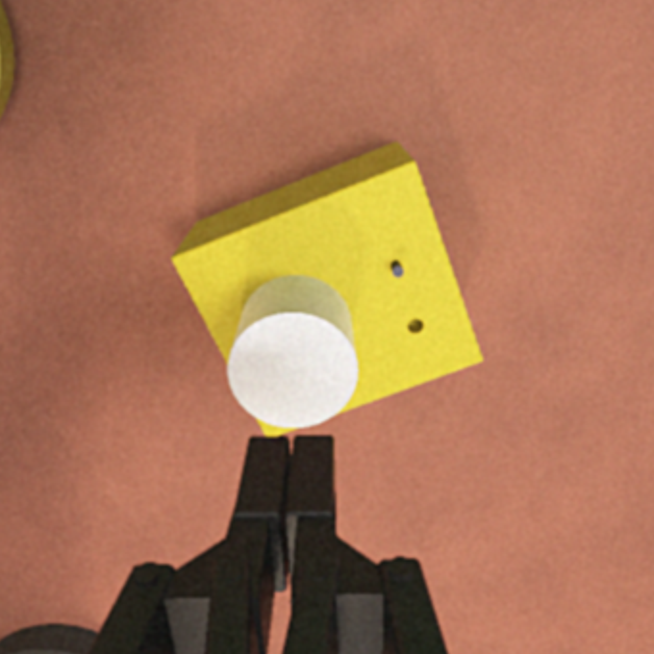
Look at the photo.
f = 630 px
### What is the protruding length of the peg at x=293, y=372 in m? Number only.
0.04

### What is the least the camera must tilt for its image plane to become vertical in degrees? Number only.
66

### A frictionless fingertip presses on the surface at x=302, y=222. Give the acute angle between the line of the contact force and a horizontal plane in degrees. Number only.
90

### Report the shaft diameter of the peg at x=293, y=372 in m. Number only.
0.04

